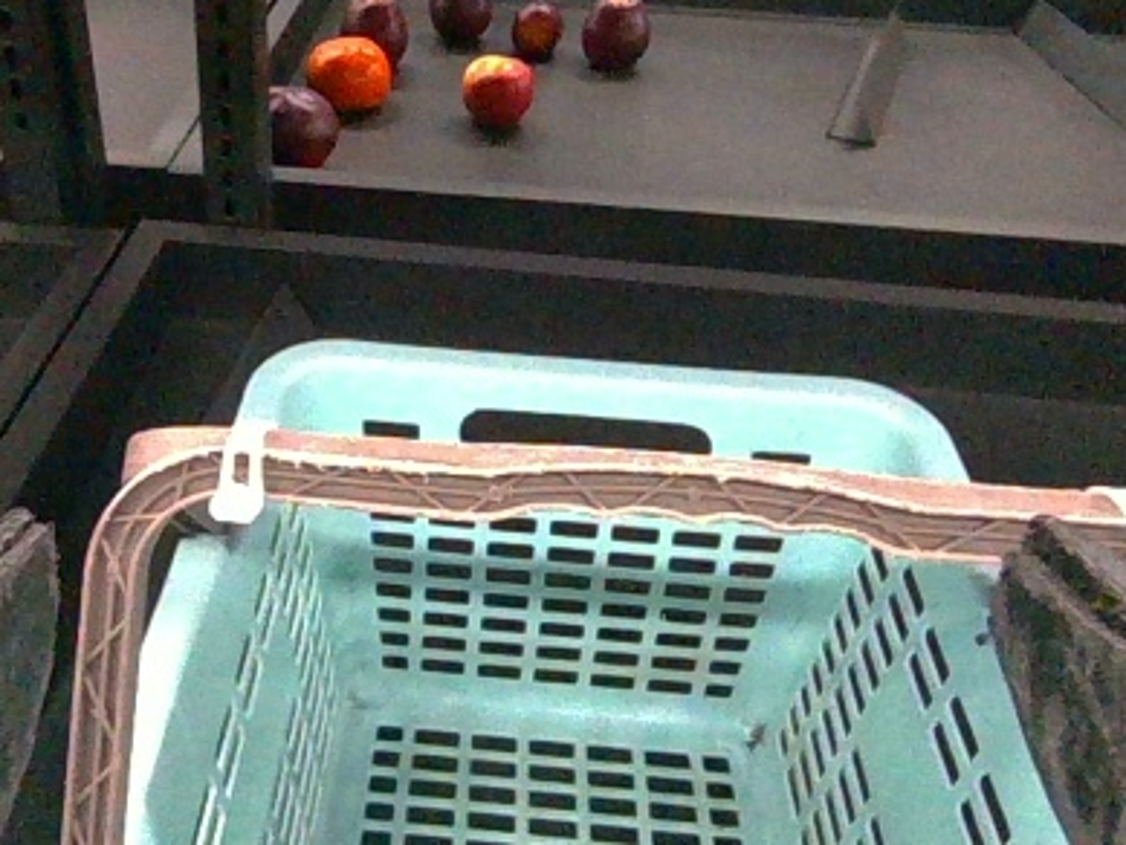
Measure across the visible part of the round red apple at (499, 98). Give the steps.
True size ≈ 7.5 cm
Opposite edges: (499, 56), (499, 128)
Size in the image = 128 − 56 = 72 px
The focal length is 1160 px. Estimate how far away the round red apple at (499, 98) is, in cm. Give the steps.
Depth = focal length × true size / size in the image = 1160 × 7.5 / 72 = 120.8 cm
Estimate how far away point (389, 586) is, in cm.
55.2
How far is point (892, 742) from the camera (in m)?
0.437
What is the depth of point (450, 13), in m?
1.425
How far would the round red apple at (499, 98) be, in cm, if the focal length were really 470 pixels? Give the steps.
Depth = focal length × true size / size in the image = 470 × 7.5 / 72 = 49.0 cm
